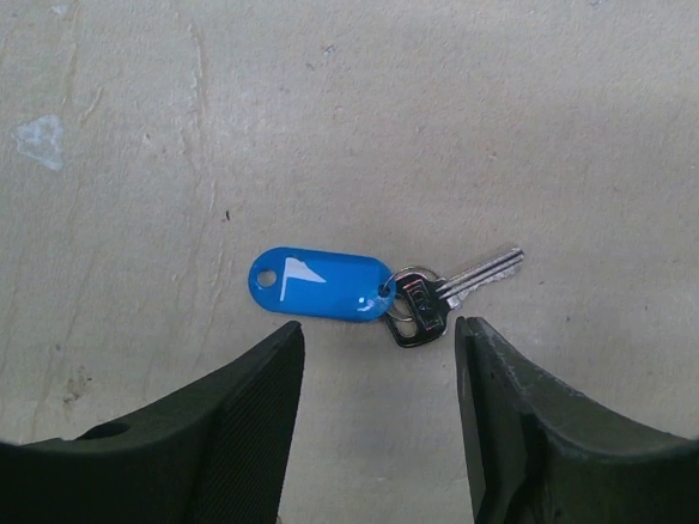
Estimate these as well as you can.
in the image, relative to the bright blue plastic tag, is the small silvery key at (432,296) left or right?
Right.
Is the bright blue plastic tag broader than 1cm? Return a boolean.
True
